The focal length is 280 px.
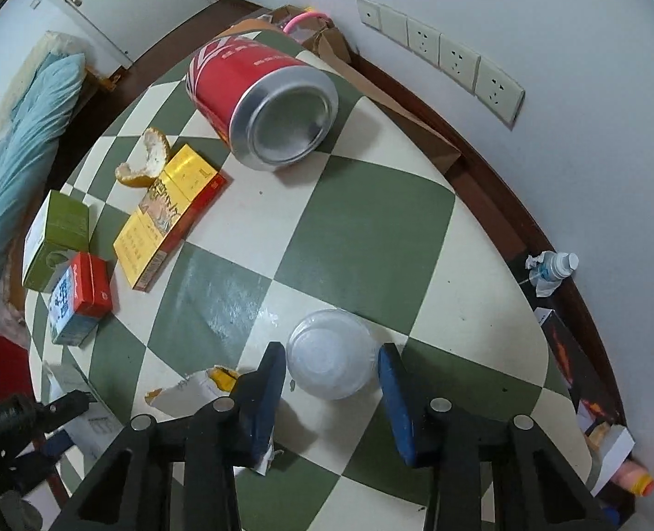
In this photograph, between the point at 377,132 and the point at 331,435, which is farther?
the point at 377,132

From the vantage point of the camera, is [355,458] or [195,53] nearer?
[355,458]

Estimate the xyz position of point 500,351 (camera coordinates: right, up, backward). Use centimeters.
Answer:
(8.3, -4.0, -11.3)

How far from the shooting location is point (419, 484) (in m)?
0.105

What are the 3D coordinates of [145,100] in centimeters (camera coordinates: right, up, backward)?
(-23.0, 21.3, -26.2)

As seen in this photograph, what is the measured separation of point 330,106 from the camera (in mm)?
137

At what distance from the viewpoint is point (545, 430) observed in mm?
94

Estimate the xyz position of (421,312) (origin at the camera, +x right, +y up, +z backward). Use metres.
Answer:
(0.045, -0.022, -0.128)

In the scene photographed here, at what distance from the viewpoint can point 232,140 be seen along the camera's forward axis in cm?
12.2

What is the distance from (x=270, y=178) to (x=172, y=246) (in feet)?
0.267

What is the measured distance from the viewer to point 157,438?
0.059m

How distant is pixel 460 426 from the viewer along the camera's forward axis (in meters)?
0.061

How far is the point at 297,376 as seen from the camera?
127 mm

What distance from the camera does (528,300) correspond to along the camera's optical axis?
1.531 feet

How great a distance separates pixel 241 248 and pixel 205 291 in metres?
0.035

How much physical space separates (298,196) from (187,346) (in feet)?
0.371

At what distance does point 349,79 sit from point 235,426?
1.796ft

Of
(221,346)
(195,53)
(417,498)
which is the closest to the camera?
(417,498)

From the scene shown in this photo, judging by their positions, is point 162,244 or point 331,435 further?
point 162,244

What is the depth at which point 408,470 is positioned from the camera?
109 mm

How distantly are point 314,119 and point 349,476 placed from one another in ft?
0.618

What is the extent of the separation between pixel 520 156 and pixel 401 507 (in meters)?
0.519

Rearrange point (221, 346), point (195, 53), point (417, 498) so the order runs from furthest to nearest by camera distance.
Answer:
point (195, 53) > point (221, 346) > point (417, 498)
